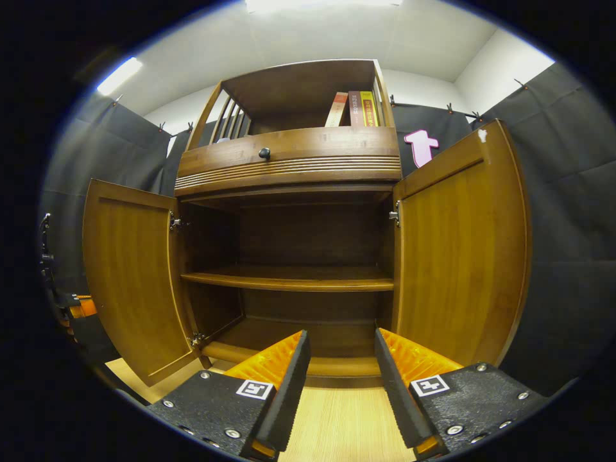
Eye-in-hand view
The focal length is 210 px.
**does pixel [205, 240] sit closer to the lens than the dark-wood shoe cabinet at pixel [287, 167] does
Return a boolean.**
False

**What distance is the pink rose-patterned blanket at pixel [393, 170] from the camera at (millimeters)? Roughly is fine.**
I can't see the pink rose-patterned blanket here.

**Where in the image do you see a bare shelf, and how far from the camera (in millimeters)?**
[287, 280], 467 mm

